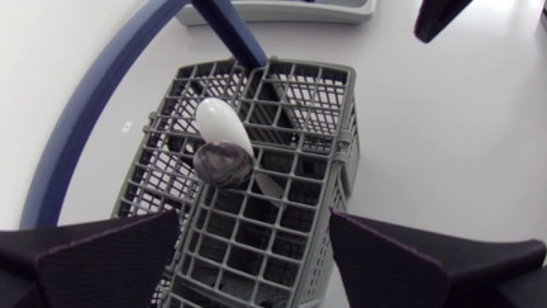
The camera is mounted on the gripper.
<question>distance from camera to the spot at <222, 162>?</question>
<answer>140 mm</answer>
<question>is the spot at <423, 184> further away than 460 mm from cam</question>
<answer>No</answer>
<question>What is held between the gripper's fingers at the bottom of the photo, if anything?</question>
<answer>Nothing, the fingers are apart</answer>
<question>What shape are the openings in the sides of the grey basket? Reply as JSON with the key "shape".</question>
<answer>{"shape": "rectangular"}</answer>
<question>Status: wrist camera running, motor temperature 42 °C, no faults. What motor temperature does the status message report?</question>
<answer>The status message reports a motor temperature of 42 °C.</answer>
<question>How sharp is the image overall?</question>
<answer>Slightly soft and grainy</answer>
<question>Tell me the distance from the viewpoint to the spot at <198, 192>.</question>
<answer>168 mm</answer>
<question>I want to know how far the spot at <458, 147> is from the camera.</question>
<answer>243 mm</answer>
